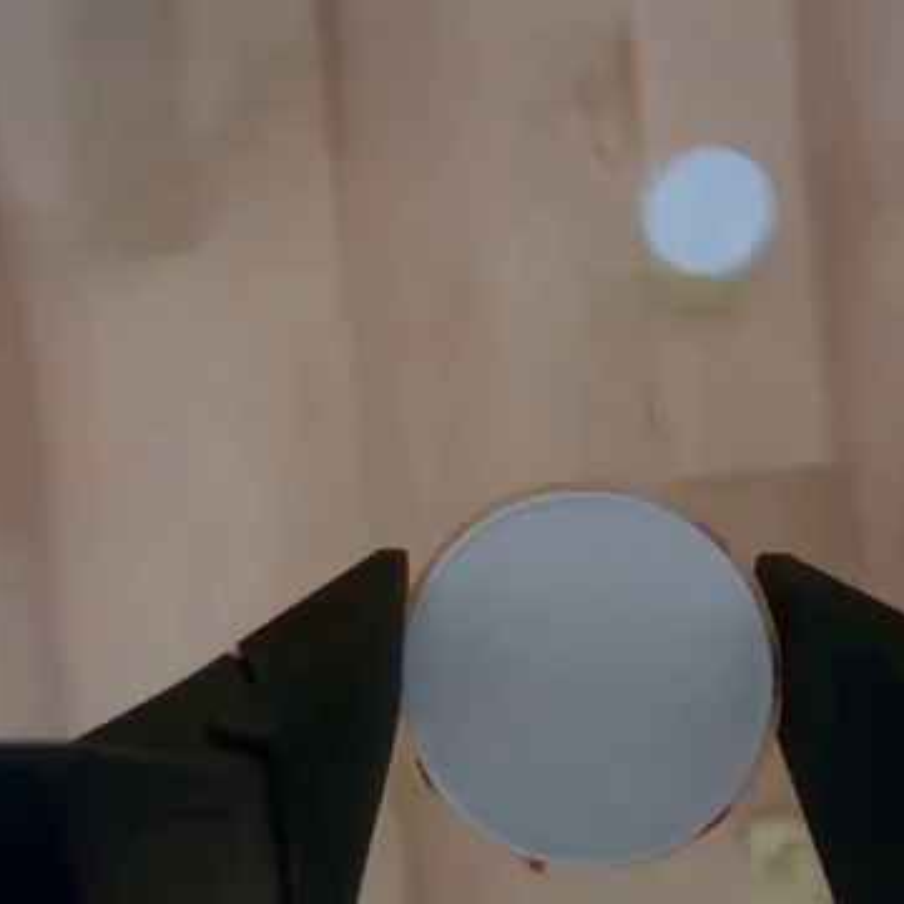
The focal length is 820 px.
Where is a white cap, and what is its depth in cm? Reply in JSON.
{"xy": [706, 212], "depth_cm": 16.7}
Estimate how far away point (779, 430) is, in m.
0.223
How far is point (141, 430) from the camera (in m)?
0.257
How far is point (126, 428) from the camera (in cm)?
25.7
